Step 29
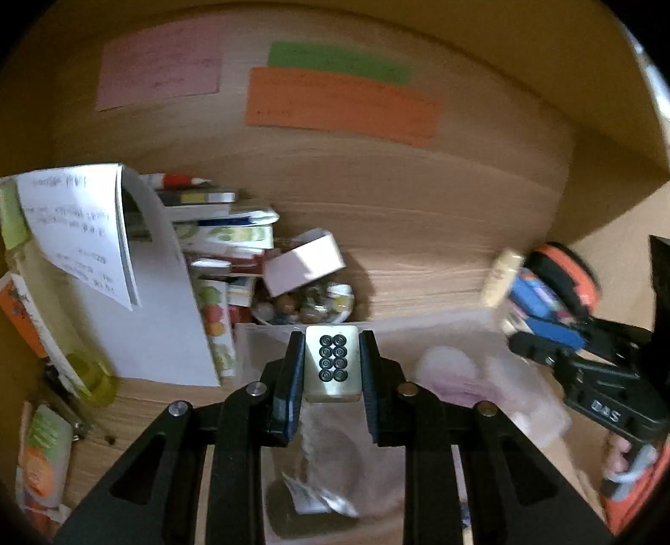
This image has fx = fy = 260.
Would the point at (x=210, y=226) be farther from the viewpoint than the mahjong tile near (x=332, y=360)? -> yes
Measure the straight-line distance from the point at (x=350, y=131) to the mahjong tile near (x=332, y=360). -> 8.9 inches
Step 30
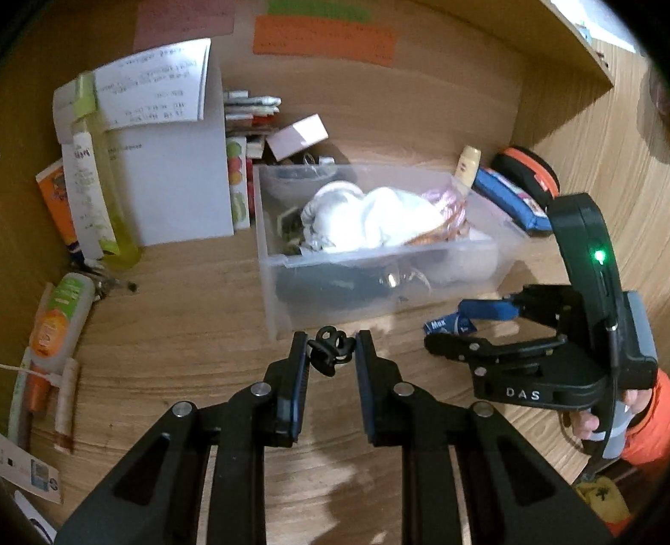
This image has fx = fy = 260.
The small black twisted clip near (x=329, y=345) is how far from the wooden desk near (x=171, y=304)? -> Roughly 6.6 inches in a straight line.
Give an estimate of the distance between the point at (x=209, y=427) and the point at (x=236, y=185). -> I get 10.2 inches.
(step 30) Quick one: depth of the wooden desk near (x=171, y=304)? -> I'd say 8.0 inches.
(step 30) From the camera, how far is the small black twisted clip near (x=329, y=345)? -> Looks like 4.6 inches.
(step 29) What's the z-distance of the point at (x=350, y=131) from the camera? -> Close to 9.5 inches.
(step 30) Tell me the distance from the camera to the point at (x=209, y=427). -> 2.5 inches, roughly.
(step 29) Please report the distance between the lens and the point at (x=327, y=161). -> Looks like 10.0 inches.
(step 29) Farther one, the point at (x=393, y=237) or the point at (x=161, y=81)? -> The more distant is the point at (x=393, y=237).
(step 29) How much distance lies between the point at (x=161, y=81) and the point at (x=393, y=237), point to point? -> My estimate is 12.8 inches.
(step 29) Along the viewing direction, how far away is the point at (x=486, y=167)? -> 11.4 inches from the camera.
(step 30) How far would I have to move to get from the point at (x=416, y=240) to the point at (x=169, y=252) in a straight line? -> roughly 10.1 inches
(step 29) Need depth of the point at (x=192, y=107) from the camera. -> Depth: 7.5 inches.
